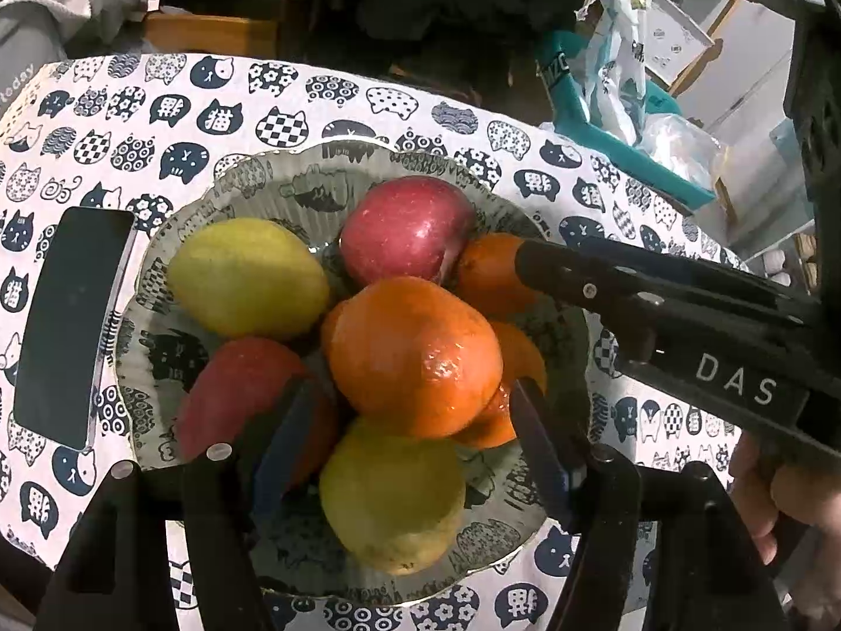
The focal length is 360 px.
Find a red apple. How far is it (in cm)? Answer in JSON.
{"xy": [406, 230], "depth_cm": 17.3}
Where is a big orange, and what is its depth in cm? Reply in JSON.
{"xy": [412, 354], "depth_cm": 10.6}
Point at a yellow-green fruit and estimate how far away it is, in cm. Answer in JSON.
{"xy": [247, 277], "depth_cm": 15.0}
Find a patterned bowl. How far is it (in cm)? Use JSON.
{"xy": [272, 183], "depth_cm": 22.4}
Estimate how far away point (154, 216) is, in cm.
20.0
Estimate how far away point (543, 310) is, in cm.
20.3
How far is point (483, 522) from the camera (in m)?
0.178
